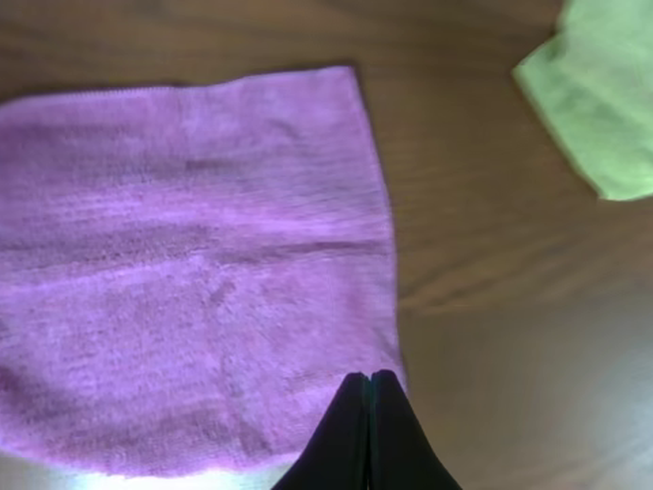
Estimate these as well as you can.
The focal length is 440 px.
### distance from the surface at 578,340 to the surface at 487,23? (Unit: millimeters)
285 millimeters or so.

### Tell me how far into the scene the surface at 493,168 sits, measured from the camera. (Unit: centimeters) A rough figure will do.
Maybe 36 centimeters.

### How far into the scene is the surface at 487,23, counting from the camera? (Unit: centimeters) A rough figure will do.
Its depth is about 35 centimeters.

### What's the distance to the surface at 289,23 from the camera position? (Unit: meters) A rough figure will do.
Around 0.33 meters.

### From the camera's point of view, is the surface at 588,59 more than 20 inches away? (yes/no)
no

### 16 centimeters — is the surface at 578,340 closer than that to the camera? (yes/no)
no

